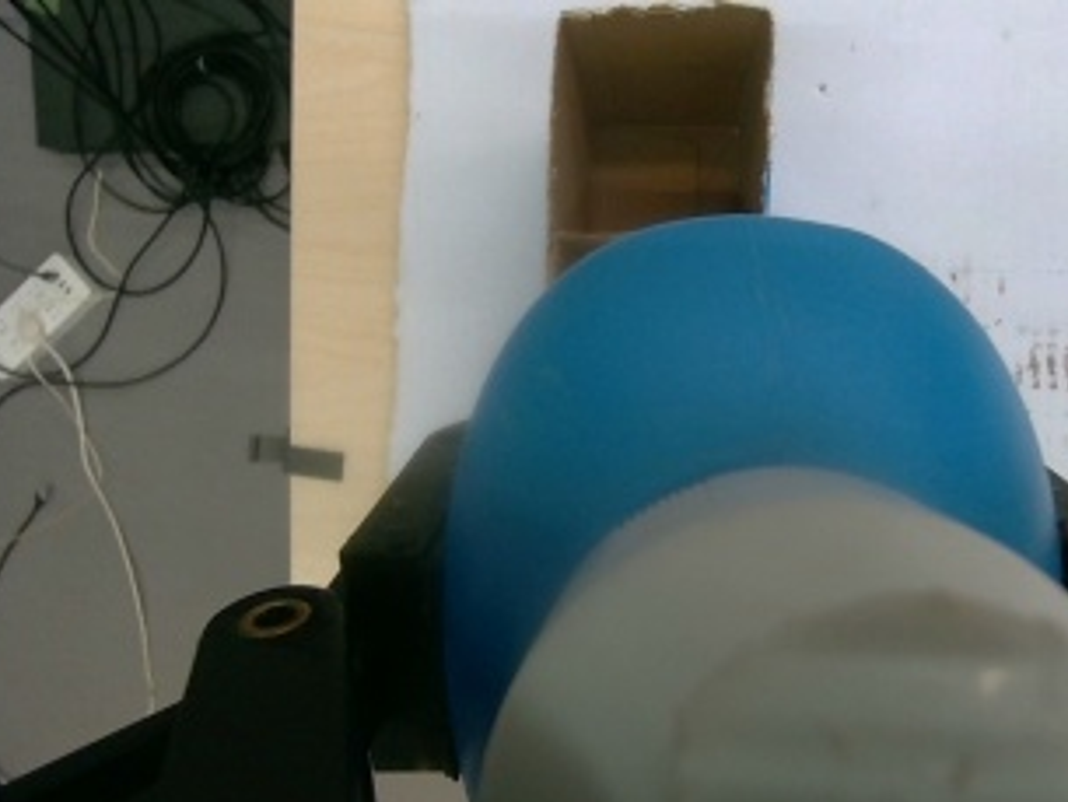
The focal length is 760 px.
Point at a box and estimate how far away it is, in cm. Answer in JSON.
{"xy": [663, 106], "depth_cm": 46.1}
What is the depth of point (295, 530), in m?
0.576
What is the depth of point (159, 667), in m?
1.355
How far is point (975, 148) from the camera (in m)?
0.491
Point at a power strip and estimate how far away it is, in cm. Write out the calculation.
Position in the image: (26, 313)
Opposite edges: (12, 292), (59, 339)
Size in pixels = sqrt((59 - 12)**2 + (339 - 292)**2) = 66 px
Actual size ~ 11.3 cm
Depth = focal length * actual size / size in pixels = 760 * 11.3 / 66 = 130.1 cm
